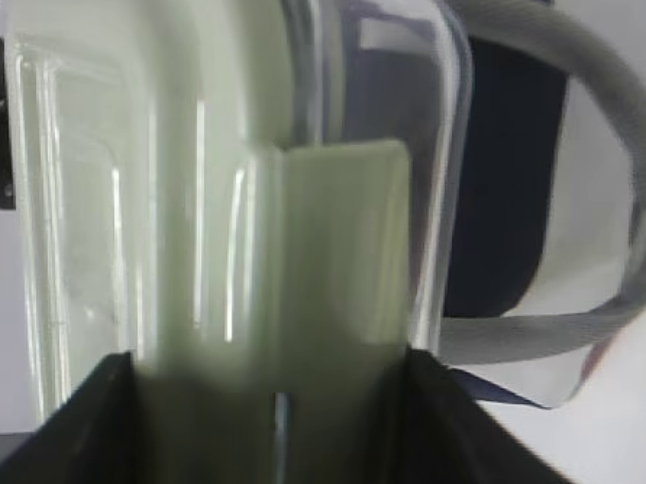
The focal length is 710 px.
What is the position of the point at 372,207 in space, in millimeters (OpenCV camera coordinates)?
(6, -4, 91)

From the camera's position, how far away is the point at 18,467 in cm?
8.0

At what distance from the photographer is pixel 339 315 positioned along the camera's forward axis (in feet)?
0.302

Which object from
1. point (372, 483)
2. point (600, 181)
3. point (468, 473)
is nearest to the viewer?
point (468, 473)

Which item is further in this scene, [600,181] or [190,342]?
[600,181]

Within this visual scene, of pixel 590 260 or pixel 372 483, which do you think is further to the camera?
pixel 590 260

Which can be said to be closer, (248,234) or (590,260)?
(248,234)

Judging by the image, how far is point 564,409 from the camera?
397mm

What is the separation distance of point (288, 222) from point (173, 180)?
0.059ft

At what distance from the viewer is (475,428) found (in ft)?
0.302

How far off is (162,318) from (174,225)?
13 mm

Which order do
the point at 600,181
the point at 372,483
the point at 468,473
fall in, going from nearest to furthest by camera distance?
the point at 468,473
the point at 372,483
the point at 600,181

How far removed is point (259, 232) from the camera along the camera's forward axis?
0.283ft

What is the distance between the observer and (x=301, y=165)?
85 mm

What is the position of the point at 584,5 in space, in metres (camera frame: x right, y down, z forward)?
(0.118, -0.108, 0.336)

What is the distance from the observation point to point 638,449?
1.178 feet

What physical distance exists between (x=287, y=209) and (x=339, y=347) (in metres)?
0.020

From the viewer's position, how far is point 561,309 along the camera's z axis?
0.358 meters

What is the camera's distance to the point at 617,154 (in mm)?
352

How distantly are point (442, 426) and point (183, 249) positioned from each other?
4.1 centimetres

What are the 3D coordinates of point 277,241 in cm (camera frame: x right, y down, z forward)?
(-0.6, 0.0, 8.6)

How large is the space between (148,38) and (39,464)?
0.056m
